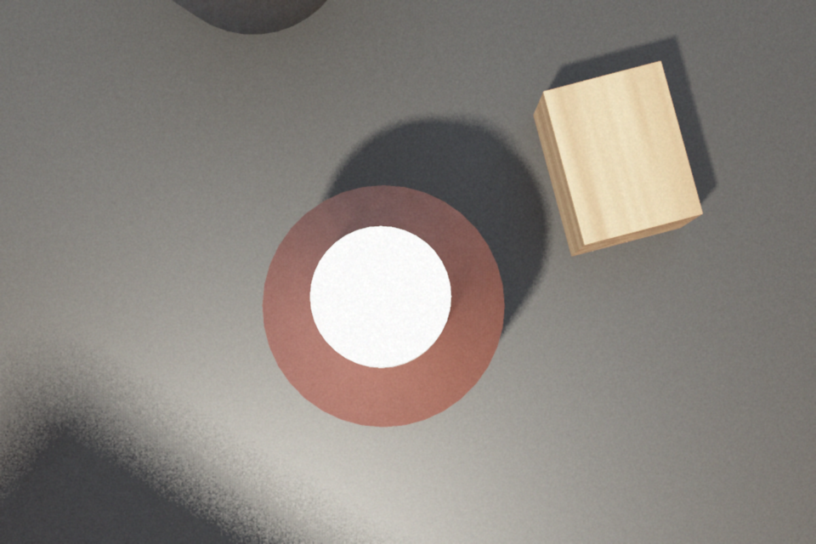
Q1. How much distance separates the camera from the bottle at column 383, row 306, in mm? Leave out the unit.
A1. 401

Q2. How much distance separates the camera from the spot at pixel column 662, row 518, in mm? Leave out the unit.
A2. 530

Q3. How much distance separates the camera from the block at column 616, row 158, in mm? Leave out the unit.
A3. 496

